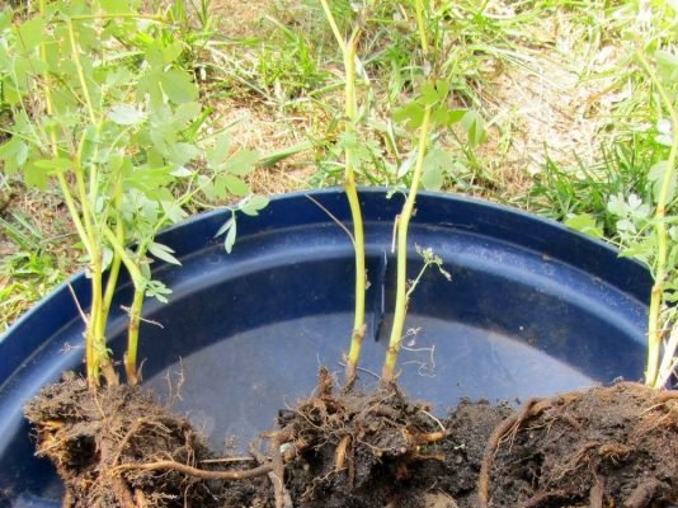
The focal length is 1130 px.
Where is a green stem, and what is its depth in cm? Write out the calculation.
Location: (660, 229)
Opposite edges: (640, 51), (653, 384)
Size in pixels = √((653 − 640)² + (384 − 51)²) = 333 px
True size ≈ 21.0 cm
Depth = focal length × true size ÷ size in pixels = 1130 × 21.0 ÷ 333 = 71.3 cm
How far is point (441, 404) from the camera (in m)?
0.78
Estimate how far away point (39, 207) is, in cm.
90.2
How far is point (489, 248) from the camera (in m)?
0.80
